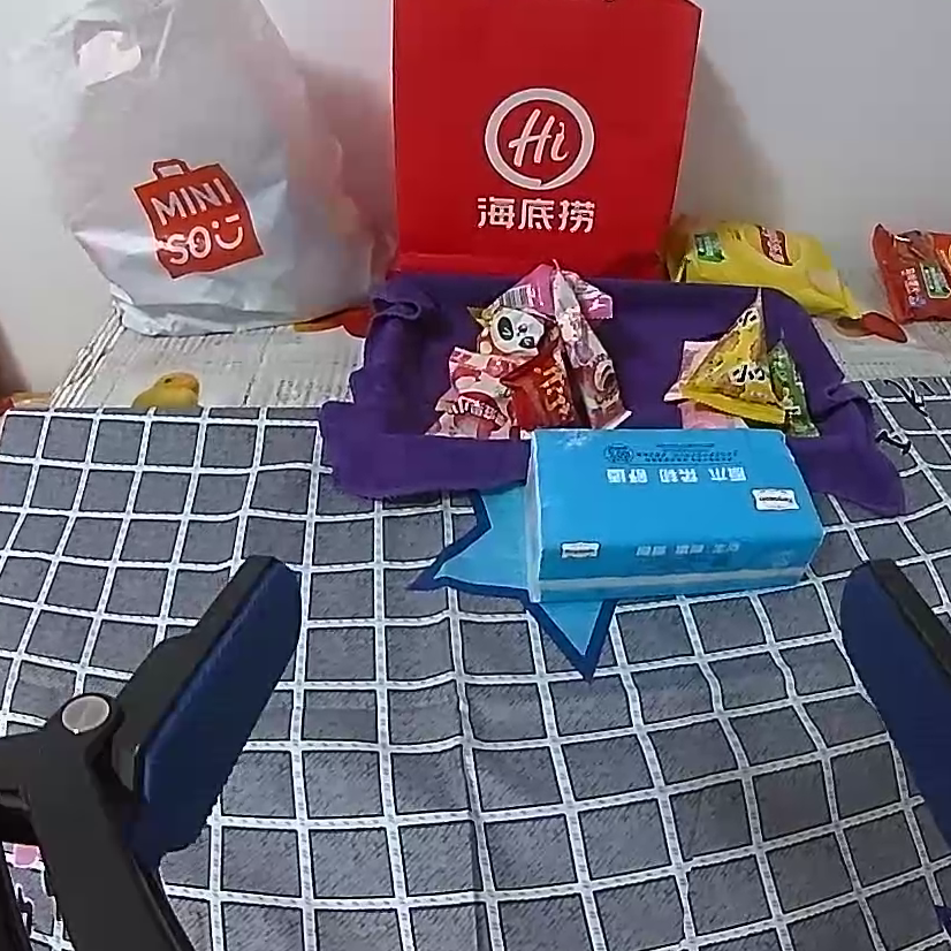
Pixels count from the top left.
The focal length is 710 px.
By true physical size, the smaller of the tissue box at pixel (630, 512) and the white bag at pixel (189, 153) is the tissue box.
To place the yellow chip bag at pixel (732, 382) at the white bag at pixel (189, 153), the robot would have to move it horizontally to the left in the image.
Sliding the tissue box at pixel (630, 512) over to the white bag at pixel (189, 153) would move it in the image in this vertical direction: up.
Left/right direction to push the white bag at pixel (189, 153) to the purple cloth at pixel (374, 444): right.
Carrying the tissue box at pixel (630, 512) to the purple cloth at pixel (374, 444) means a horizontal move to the left in the frame.
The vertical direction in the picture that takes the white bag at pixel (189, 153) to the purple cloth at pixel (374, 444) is down.
